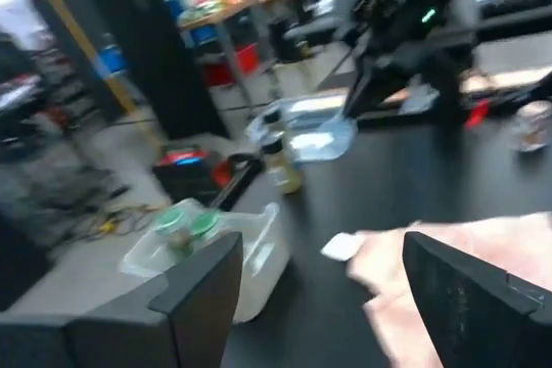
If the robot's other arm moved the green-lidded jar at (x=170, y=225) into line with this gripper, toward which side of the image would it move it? Right
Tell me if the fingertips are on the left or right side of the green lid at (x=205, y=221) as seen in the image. Right
